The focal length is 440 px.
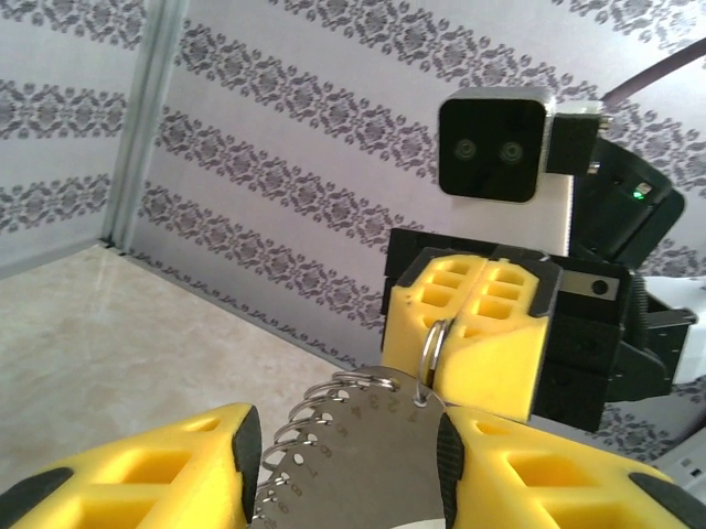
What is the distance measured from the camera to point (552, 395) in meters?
0.177

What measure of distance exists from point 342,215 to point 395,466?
0.587 meters

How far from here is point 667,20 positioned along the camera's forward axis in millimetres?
531

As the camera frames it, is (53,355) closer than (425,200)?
Yes

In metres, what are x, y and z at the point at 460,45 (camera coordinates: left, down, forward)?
(-0.156, -0.303, 0.586)

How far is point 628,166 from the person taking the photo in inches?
9.06

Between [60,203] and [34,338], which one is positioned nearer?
[34,338]

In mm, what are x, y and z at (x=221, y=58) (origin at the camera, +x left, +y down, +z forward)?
(191, -321, 660)

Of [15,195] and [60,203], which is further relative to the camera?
[60,203]

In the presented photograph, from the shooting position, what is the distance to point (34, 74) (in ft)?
1.690

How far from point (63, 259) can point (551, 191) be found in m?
0.679

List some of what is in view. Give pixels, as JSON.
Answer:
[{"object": "keyring", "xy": [364, 468]}]

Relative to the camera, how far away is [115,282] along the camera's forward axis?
2.090ft

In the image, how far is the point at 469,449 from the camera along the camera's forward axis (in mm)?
72

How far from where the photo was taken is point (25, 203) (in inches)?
23.00

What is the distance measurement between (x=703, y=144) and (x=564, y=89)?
19.4cm

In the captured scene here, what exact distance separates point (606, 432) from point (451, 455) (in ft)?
2.590

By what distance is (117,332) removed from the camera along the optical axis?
0.551 meters
